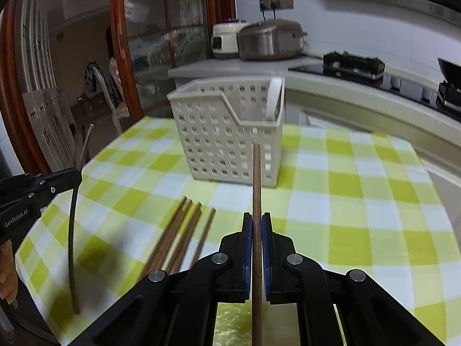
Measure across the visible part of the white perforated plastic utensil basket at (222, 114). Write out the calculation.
True size ~ 16.4 cm
Opposite edges: (221, 181), (227, 77)
Apparent size = sqrt((227 - 221)**2 + (181 - 77)**2) = 104 px
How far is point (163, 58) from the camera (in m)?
1.073
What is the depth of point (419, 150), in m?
0.385
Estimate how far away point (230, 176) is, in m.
0.308
